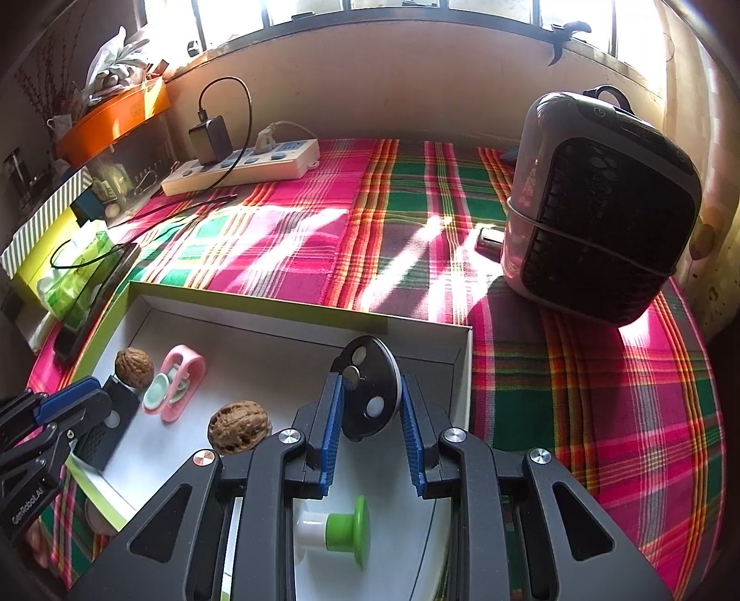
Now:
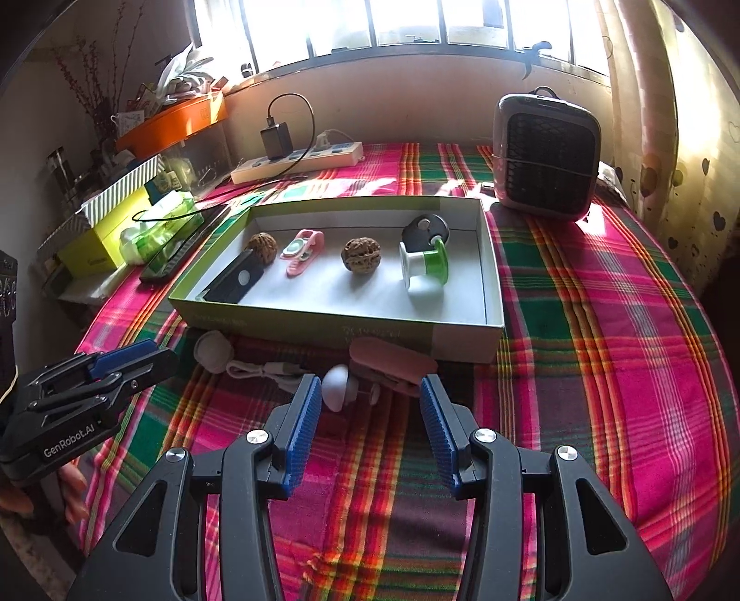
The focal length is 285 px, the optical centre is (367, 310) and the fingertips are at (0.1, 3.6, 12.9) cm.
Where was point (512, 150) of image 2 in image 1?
[548, 209]
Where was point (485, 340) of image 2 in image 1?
out of view
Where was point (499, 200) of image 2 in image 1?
[507, 279]
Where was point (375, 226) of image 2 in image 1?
[290, 338]
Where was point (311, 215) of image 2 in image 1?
[198, 308]
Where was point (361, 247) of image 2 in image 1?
[231, 434]
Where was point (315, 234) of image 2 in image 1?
[188, 361]
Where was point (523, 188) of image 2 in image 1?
[551, 277]
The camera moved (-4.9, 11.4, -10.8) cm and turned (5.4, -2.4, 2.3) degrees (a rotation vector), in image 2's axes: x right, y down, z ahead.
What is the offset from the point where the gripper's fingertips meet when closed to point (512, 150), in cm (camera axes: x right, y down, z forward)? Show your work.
In image 1: (548, 209)
Lens distortion: too large to triangulate
Depth by eye: about 22.1 cm
Right of the camera: about 14.2 cm
Down from the camera: about -15.6 cm
From the fingertips = (right, down, depth) - fingertips = (14.2, -15.6, 22.1) - (0.1, 3.6, 12.9) = (14.1, -19.2, 9.2) cm
Between the fingers? no
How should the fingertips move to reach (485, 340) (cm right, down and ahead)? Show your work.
In image 1: out of view, so can't triangulate
Depth by eye: about 14.2 cm
Right of the camera: about 6.2 cm
Down from the camera: about 1.6 cm
From the fingertips = (right, down, depth) - fingertips = (6.2, 1.6, 14.2) - (0.1, 3.6, 12.9) = (6.1, -2.0, 1.3) cm
Between the fingers? no
